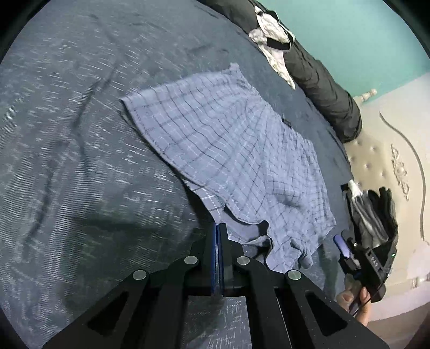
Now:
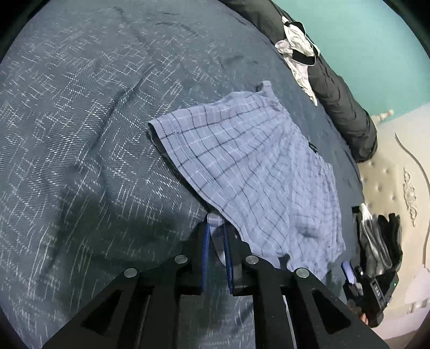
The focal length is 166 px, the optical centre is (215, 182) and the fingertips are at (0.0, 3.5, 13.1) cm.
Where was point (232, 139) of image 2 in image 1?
[193, 111]
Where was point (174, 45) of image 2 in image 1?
[141, 42]
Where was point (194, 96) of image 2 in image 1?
[159, 81]
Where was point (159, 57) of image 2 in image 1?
[127, 52]
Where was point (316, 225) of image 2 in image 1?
[295, 193]
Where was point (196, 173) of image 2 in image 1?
[160, 139]
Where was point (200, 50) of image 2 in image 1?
[167, 43]
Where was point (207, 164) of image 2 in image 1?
[169, 131]
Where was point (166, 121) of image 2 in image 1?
[134, 97]
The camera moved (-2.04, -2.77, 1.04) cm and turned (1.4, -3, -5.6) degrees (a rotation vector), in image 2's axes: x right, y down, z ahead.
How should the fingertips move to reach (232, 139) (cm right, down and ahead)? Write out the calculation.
Match in image 1: (193, 111)
Lens distortion: too large to triangulate
Depth by eye ≈ 14.5 cm
Right of the camera = (x - centre x) * depth / focal length = (232 - 215) * 14.5 / 166 = 1.5 cm
Down from the camera = (y - centre y) * depth / focal length = (139 - 182) * 14.5 / 166 = -3.8 cm
From the fingertips = (right, down, depth) - fingertips = (1.5, -3.8, 14.5) - (0.0, 3.5, 13.1) = (1.5, -7.3, 1.4) cm
Between the fingers? no
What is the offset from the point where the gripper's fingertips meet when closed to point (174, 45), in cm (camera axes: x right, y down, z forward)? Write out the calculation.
Match in image 1: (141, 42)
Lens distortion: too large to triangulate
Depth by eye ≈ 13.7 cm
Right of the camera ≈ -4.8 cm
Down from the camera ≈ -15.6 cm
From the fingertips = (right, down, depth) - fingertips = (-4.8, -15.6, 13.7) - (0.0, 3.5, 13.1) = (-4.8, -19.1, 0.6) cm
Between the fingers? no
